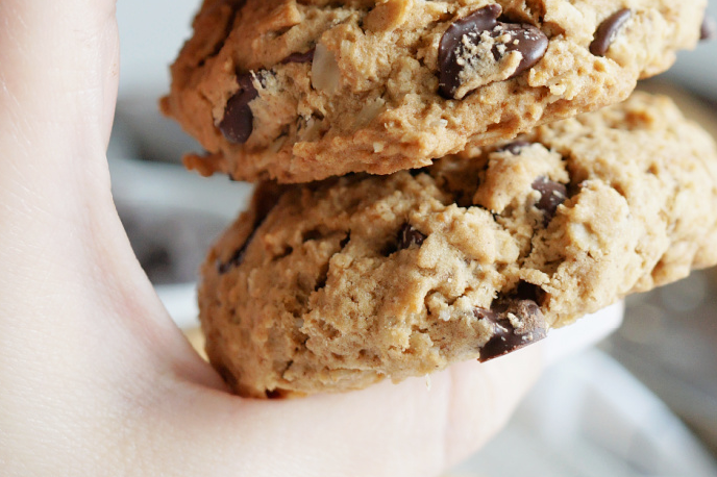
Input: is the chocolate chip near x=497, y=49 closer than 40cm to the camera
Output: Yes
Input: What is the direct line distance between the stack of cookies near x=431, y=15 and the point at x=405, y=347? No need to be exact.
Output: Roughly 4cm
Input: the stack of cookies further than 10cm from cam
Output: Yes
